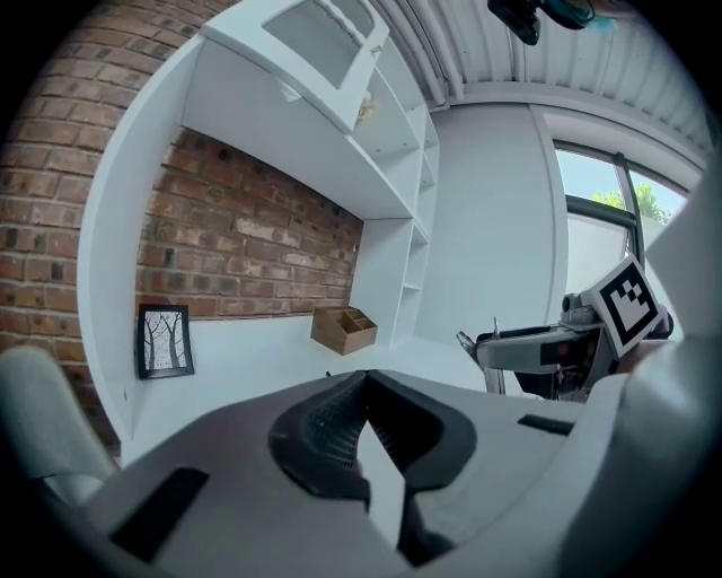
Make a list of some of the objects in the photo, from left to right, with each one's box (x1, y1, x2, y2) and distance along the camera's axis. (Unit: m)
- wooden desk organizer: [311, 308, 378, 356]; 0.507 m
- white shelf cabinet: [351, 219, 429, 347]; 0.647 m

